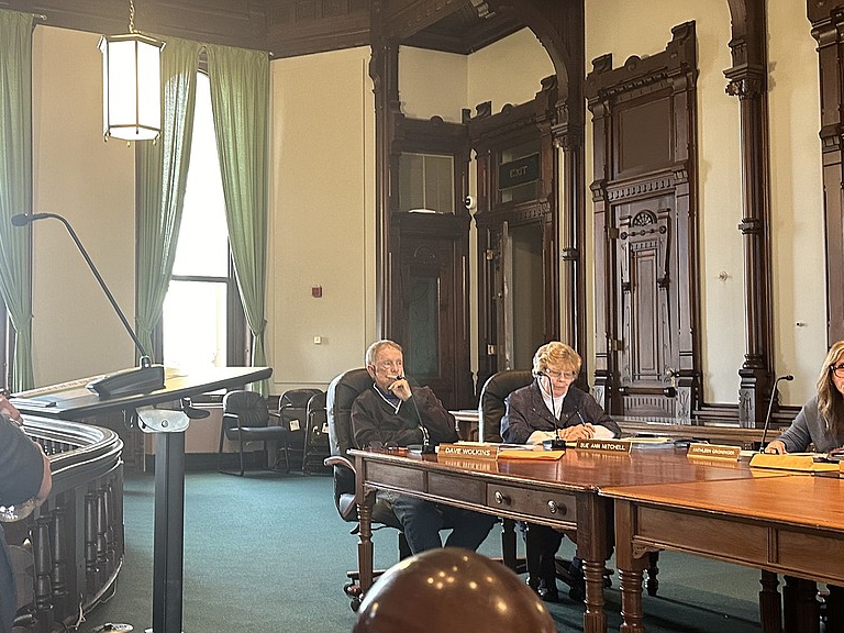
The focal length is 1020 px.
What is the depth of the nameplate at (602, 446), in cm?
422.7
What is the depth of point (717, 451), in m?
3.907
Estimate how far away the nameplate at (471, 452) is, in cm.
412.1
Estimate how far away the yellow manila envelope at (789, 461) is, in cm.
349.4
